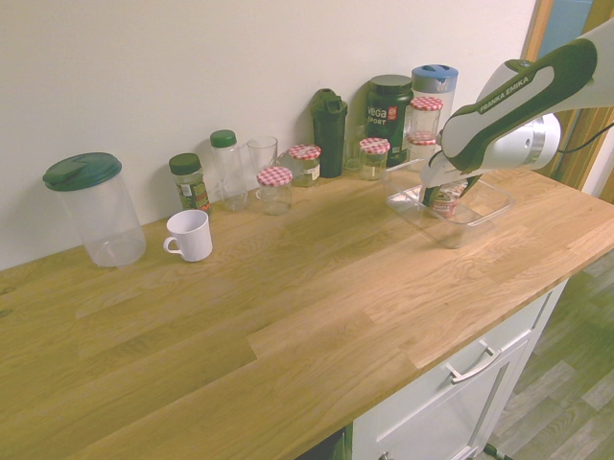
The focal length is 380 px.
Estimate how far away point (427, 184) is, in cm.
75.7
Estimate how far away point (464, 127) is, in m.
0.562
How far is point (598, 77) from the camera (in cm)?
40.0
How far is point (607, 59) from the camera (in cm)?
39.2
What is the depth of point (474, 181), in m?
0.834
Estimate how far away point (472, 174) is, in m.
0.790
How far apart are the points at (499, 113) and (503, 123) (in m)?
0.015
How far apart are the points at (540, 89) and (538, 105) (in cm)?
1.8
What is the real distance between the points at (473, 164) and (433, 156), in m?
0.143
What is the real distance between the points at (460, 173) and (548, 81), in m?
0.338
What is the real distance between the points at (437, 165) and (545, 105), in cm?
27.5
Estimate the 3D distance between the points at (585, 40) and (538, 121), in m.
0.171
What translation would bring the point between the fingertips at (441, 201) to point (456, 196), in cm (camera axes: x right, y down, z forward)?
3.5, -1.2, 0.5
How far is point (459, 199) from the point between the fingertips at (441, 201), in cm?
4.0
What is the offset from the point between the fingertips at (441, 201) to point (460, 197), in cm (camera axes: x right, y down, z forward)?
4.0, -0.8, -0.7
